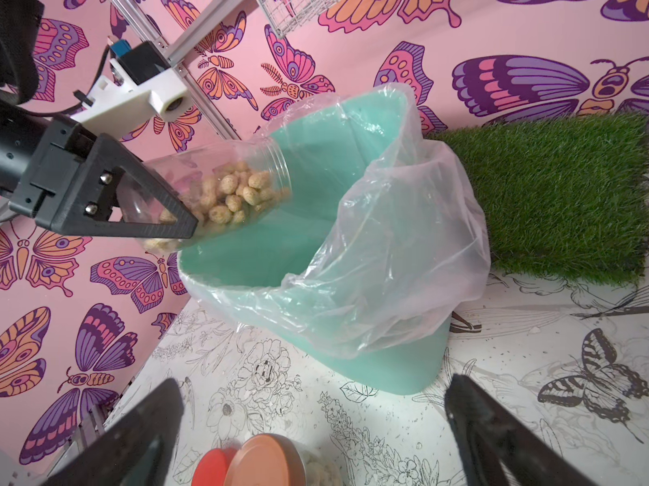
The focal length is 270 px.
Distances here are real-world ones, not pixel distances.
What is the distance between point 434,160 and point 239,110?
70.7 cm

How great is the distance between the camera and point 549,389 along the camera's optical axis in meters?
0.281

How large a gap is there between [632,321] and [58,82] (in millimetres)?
981

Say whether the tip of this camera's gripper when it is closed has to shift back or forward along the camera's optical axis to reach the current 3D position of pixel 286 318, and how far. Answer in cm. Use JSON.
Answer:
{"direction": "forward", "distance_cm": 7.0}

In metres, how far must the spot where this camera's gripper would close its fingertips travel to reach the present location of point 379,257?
0.079

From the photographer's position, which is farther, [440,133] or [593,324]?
[440,133]

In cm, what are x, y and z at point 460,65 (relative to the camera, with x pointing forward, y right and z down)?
(42.8, 20.9, -25.6)

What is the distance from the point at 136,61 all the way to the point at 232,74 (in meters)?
0.516

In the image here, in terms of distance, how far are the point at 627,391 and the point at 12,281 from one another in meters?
0.939

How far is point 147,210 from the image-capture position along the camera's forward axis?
19.3 cm

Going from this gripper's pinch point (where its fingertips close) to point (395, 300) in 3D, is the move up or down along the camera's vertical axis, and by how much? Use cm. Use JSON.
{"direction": "up", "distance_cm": 1.9}

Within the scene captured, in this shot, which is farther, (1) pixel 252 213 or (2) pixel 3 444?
(2) pixel 3 444

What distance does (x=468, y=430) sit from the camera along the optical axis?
0.087 metres

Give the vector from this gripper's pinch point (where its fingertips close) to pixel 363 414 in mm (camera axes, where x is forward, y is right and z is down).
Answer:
(254, 51, 152)

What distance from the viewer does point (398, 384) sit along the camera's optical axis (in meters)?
0.315

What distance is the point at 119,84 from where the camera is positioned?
0.211 m

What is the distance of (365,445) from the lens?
32.9 centimetres

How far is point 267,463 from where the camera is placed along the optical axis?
0.850 ft

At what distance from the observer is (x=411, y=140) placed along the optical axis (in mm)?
189

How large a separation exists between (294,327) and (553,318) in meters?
0.307

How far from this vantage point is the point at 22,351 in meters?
0.546

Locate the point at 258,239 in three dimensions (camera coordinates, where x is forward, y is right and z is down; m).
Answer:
(0.322, -0.080, -0.004)

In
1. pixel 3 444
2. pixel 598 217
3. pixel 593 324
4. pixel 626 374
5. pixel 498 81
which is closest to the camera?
pixel 626 374

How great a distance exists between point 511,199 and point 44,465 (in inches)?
41.13

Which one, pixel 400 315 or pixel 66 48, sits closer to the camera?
pixel 400 315

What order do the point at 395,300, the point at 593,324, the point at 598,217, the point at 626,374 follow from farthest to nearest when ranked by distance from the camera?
the point at 598,217 → the point at 593,324 → the point at 626,374 → the point at 395,300

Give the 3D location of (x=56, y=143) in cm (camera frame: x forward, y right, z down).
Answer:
(16.3, -16.8, -5.8)
